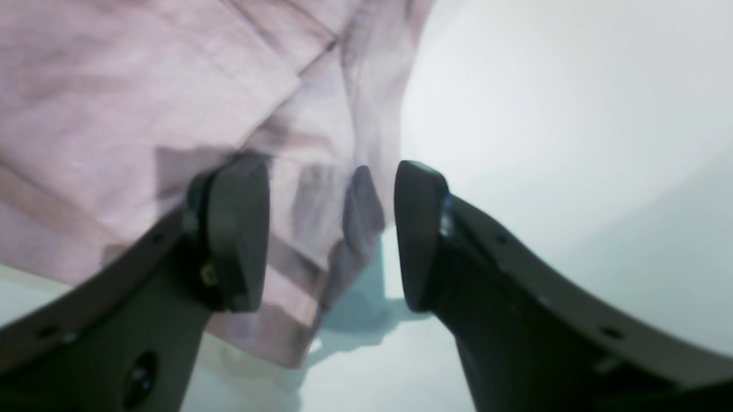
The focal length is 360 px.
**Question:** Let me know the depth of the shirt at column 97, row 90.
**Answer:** About 105 millimetres.

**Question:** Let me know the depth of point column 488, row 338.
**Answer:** About 72 millimetres.

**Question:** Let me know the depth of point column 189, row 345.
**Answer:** About 81 millimetres.

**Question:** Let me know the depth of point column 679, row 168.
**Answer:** About 202 millimetres.

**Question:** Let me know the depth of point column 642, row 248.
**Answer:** About 215 millimetres.

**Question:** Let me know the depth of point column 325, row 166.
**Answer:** About 130 millimetres.

